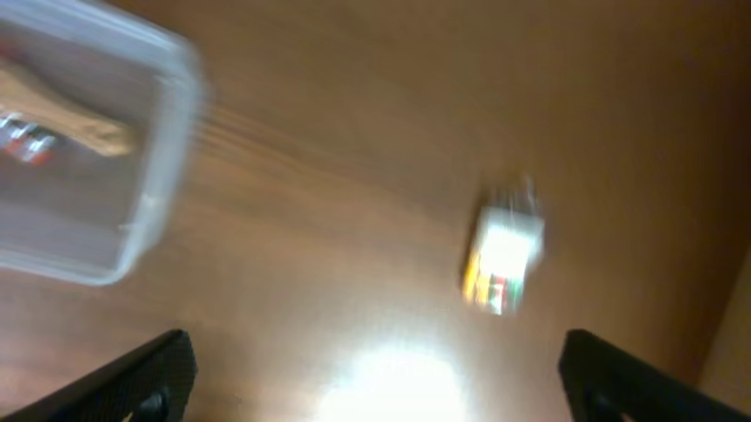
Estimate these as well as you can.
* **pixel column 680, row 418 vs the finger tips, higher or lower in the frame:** lower
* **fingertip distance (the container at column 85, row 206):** 37.2 centimeters
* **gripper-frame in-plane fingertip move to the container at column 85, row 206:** 26.9 centimeters left; 7.2 centimeters down
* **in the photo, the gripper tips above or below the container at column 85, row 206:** below
